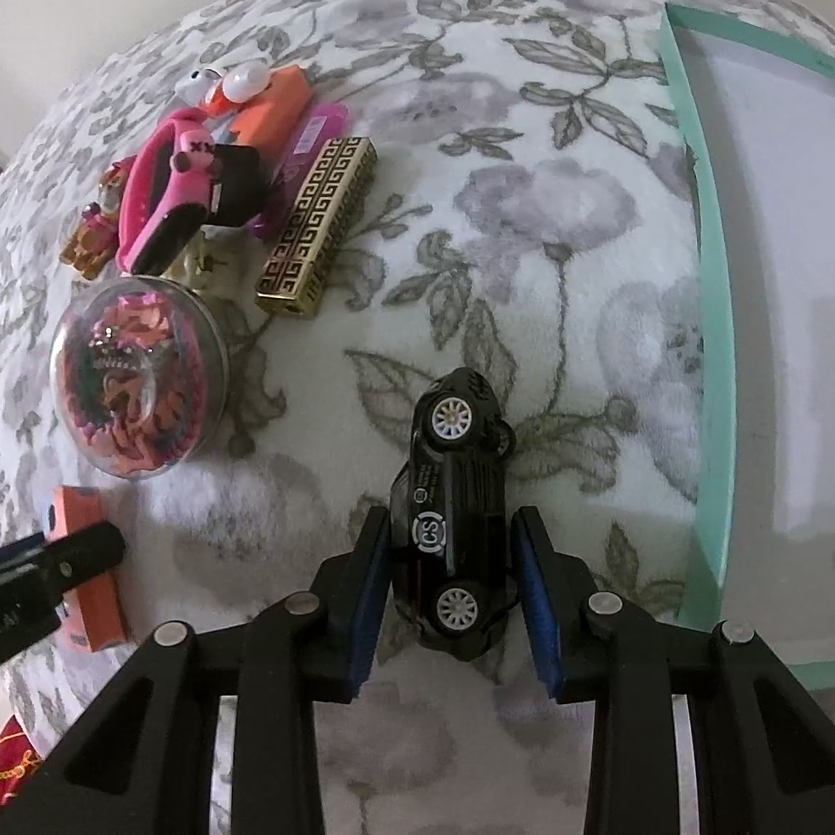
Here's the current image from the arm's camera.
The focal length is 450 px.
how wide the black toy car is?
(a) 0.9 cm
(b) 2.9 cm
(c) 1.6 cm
b
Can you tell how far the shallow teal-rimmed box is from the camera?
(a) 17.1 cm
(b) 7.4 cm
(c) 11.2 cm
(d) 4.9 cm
c
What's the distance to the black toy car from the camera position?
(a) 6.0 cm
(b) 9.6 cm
b
